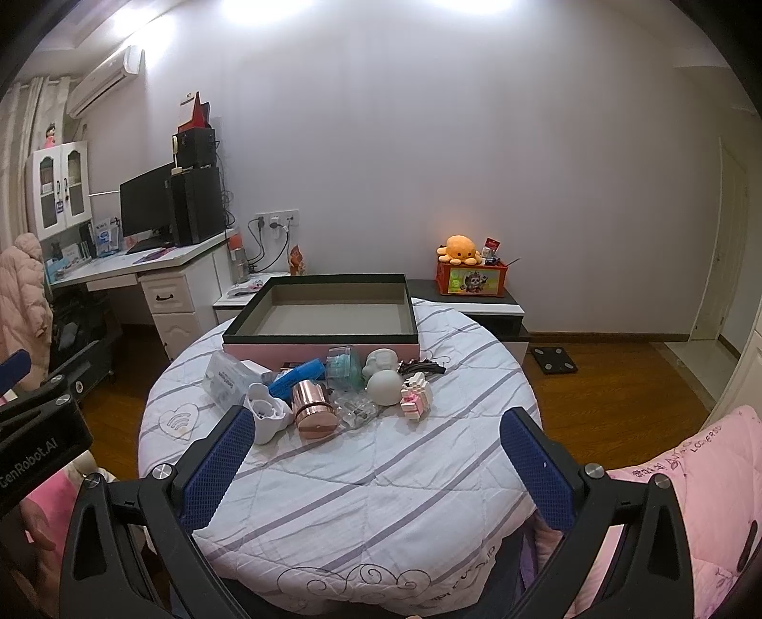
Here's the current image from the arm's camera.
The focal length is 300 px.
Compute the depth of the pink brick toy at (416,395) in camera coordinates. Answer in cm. 32.2 centimeters
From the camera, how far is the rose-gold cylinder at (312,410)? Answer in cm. 29.7 centimeters
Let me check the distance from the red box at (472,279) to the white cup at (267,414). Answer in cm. 123.0 centimeters
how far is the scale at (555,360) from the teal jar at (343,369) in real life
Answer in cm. 165.3 centimeters
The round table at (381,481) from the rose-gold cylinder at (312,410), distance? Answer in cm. 10.3 centimeters
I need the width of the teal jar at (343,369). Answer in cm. 4.3 centimeters
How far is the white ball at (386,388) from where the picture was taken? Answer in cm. 34.1 centimeters
